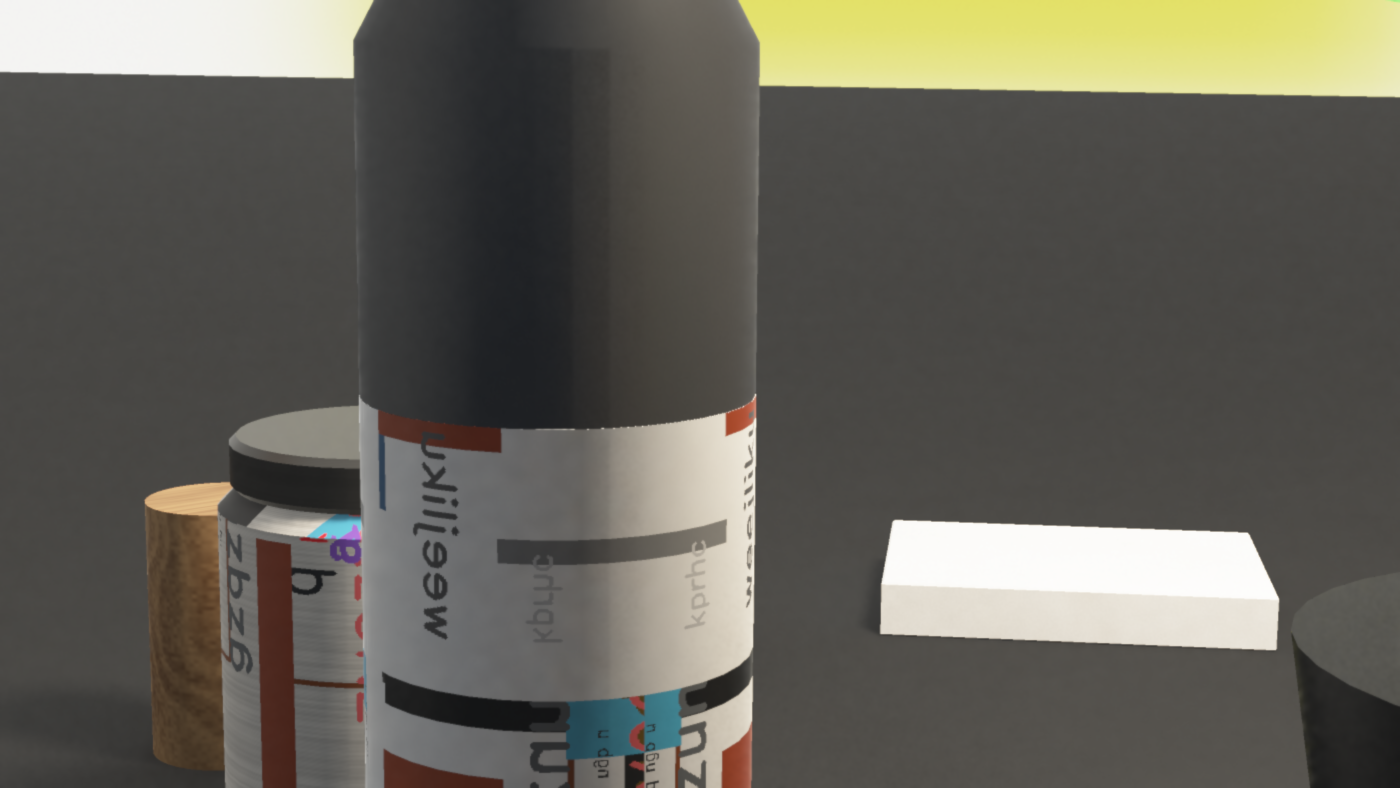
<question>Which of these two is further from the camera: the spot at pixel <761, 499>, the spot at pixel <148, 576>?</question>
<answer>spot at pixel <761, 499></answer>
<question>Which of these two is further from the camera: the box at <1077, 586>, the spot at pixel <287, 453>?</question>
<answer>box at <1077, 586></answer>
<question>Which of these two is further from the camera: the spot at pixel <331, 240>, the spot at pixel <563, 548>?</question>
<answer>spot at pixel <331, 240></answer>
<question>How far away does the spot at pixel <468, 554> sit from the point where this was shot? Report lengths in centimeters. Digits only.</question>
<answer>48.8</answer>
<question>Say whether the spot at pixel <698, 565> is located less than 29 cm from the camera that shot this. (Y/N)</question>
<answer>N.</answer>
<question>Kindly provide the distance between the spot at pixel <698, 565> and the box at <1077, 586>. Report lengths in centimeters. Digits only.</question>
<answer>41.2</answer>
